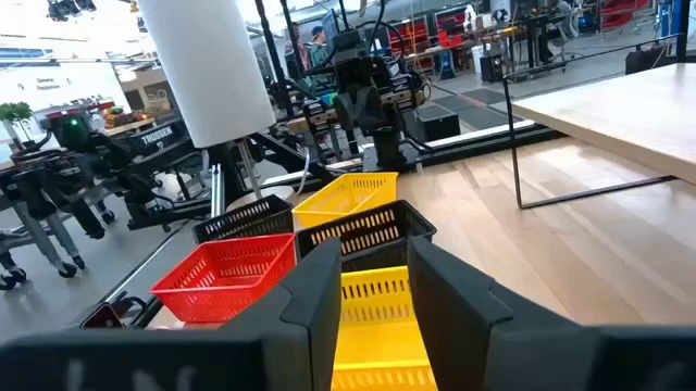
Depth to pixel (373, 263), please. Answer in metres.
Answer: 0.384 m.
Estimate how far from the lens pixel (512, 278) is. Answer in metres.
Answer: 0.371 m.
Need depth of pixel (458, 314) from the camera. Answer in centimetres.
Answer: 7.1 cm.
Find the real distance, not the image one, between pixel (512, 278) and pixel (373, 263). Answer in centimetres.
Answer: 14.8 cm.
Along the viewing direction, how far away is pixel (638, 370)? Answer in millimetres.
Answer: 35 mm.
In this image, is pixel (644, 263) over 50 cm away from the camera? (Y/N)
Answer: N.
